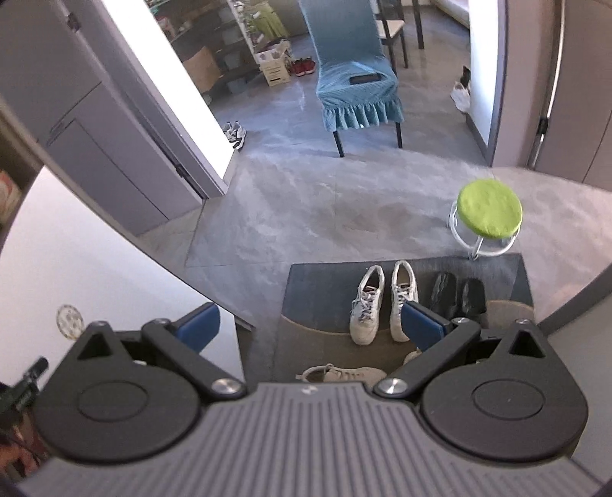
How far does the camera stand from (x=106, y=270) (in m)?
0.460

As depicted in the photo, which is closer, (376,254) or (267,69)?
(376,254)

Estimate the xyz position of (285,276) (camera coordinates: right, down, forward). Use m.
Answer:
(-0.108, 0.150, 1.200)

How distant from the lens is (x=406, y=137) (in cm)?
145.1

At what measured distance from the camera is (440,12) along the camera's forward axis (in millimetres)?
2553

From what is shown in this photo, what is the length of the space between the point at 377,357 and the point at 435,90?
1.719 m

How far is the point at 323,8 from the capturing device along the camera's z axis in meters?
1.089

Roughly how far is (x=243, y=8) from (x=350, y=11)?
1323 millimetres

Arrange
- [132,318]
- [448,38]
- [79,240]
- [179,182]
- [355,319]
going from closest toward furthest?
1. [79,240]
2. [132,318]
3. [355,319]
4. [179,182]
5. [448,38]

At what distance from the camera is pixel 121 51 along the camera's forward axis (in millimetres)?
807

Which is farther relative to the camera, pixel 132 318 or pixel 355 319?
pixel 355 319

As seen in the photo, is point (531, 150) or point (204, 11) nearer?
point (531, 150)

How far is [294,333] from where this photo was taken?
1.045m

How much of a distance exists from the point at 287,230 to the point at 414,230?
1.880ft

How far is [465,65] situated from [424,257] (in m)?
1.817

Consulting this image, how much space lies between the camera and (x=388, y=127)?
1528 millimetres

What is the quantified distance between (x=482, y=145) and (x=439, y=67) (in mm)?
1049

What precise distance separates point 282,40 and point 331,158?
65.51 inches

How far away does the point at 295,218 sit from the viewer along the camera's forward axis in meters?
1.360

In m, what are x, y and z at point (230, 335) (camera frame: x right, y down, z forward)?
(-0.257, 0.300, 0.850)

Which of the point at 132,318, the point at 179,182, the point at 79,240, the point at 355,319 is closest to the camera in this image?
the point at 79,240

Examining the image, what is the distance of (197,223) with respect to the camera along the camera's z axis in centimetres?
156.6

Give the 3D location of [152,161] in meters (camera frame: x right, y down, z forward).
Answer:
(-0.843, -0.420, 1.317)
